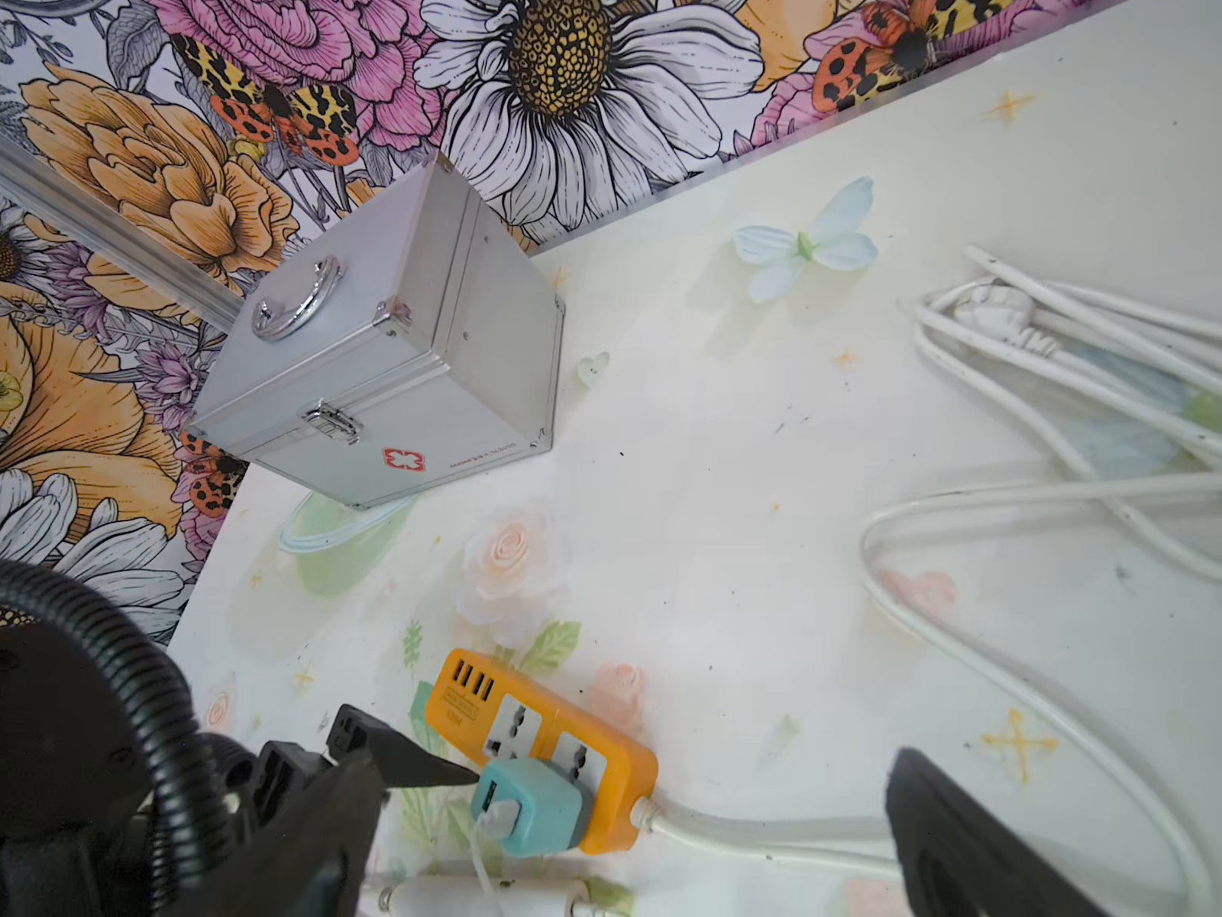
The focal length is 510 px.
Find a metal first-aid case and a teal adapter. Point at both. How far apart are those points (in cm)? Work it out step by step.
Metal first-aid case: at (381, 383), depth ≈ 36.8 cm
Teal adapter: at (518, 778), depth ≈ 24.5 cm
Gap across the image ≈ 23.3 cm
Depth gap = 36.8 - 24.5 = 12.3 cm
Total distance = sqrt(gap across the image^2 + depth gap^2) = sqrt(23.3^2 + 12.3^2) = 26.3 cm
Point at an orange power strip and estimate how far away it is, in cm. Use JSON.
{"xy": [493, 711], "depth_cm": 31.6}
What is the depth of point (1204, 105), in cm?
28.8
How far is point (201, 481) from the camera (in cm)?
70.3
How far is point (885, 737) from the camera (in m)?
0.242
